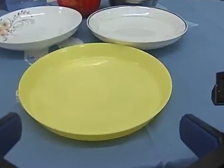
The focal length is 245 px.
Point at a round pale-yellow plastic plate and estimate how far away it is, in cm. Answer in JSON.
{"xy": [94, 89], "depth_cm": 30.0}
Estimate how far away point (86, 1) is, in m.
0.486
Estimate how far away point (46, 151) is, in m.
0.215
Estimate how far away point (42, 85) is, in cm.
30.4
